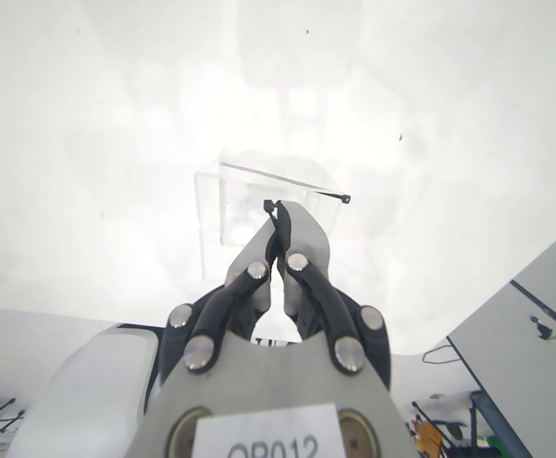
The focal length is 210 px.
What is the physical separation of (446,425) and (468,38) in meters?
4.981

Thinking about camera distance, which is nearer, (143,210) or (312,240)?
(312,240)

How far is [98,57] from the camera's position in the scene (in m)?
0.117

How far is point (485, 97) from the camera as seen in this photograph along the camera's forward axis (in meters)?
0.128

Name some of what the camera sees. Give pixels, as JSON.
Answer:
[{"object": "clear box", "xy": [209, 226]}, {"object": "zip tie", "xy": [266, 204]}]

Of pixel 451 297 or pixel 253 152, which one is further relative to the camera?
pixel 451 297

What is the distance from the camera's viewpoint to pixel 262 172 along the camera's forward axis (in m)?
0.154

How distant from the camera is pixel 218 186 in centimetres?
16.2

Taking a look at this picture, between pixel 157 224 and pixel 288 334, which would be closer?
pixel 157 224

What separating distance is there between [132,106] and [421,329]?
0.392 meters

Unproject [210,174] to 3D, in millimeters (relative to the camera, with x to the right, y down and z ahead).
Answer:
(-56, -36, 157)

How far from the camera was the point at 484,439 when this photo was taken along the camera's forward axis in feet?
9.159

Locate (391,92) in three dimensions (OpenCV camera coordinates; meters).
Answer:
(0.072, -0.083, 0.127)

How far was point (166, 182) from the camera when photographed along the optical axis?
0.160 meters

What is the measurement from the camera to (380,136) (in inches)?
5.60

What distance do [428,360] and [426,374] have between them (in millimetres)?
386

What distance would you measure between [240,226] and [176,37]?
134mm

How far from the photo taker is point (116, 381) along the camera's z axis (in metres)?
0.369
